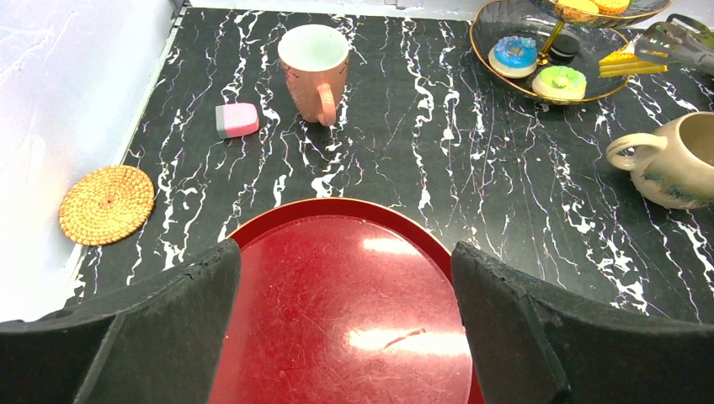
With y measured downward from the top of the image, whose center has the lower y number, the pink mug or the pink block seen at (237, 115)? -> the pink mug
Nudging the pink mug sideways with fingers on its right side in the camera's view: away from the gripper or toward the gripper? -> away from the gripper
If a banner gradually covered the image from the bottom up, which of the pink mug or the pink block seen at (237, 115) would be hidden first? -> the pink block
Would it be wrong to say the gripper is to the left of the pink mug in the wrist camera image? -> yes
